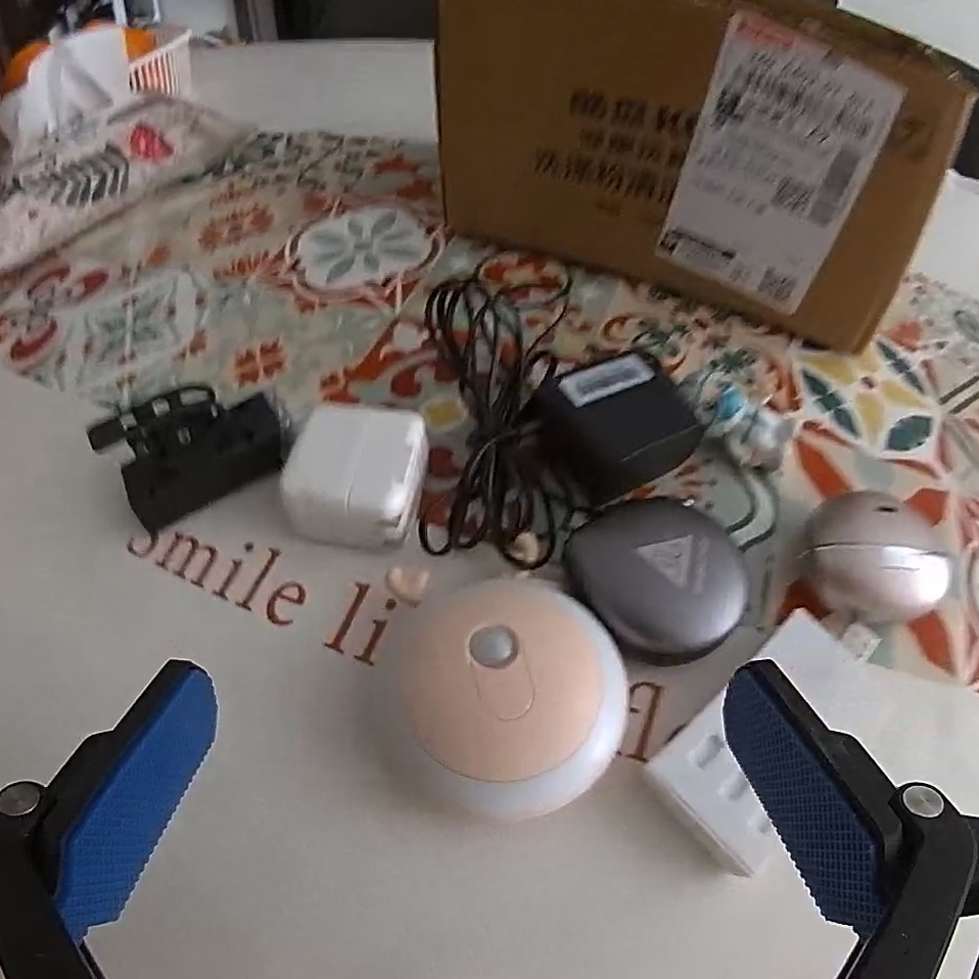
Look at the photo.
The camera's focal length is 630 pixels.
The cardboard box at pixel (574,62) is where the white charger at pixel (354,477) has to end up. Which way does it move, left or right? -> right
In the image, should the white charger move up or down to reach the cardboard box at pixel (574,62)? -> up
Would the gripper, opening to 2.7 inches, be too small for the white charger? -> no
